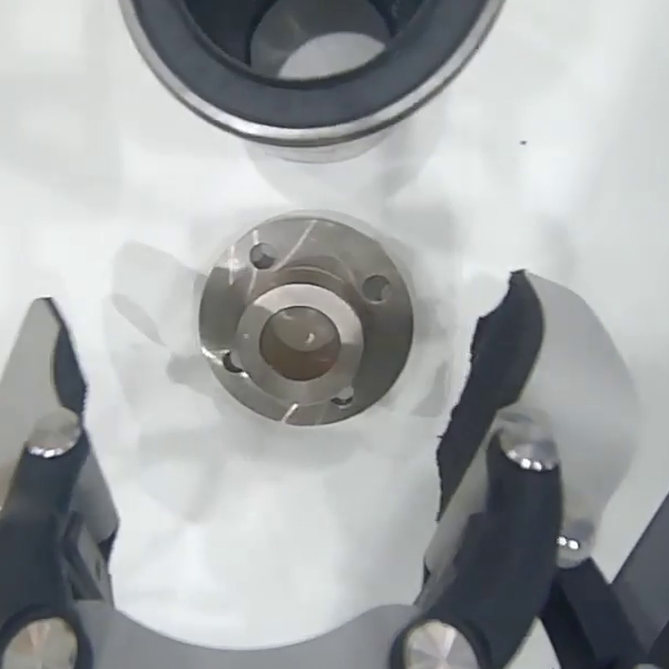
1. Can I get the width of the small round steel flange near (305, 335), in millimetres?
55 millimetres
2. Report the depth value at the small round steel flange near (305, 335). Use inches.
5 inches
